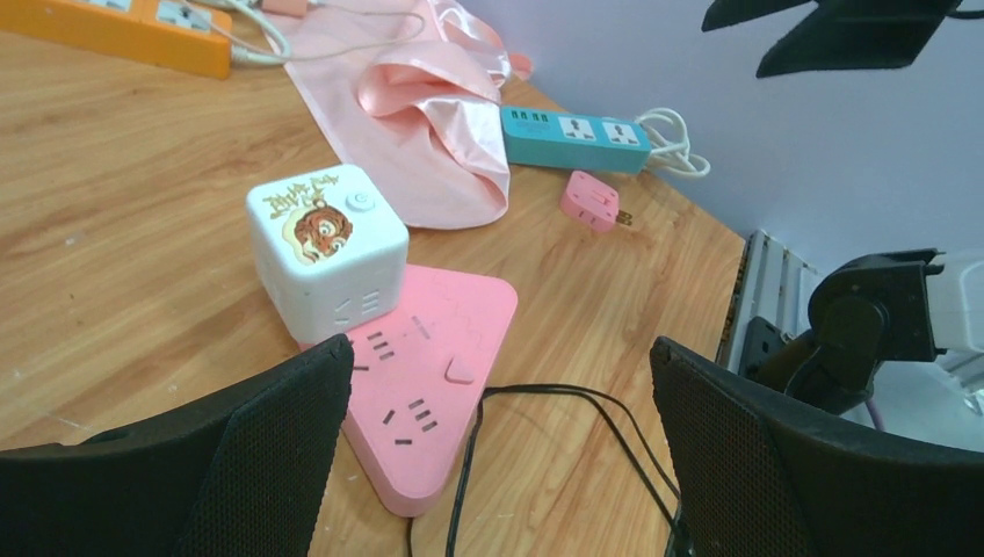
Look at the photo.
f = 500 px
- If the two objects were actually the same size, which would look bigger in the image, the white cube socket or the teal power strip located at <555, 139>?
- the white cube socket
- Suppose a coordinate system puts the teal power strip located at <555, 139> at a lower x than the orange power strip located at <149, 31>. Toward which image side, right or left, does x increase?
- left
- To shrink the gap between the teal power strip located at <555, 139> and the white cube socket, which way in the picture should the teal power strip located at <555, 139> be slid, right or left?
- left
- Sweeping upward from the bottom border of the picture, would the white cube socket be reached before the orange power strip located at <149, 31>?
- yes
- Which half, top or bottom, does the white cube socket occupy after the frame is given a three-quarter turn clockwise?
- bottom
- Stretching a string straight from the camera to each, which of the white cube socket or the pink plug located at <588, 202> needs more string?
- the pink plug
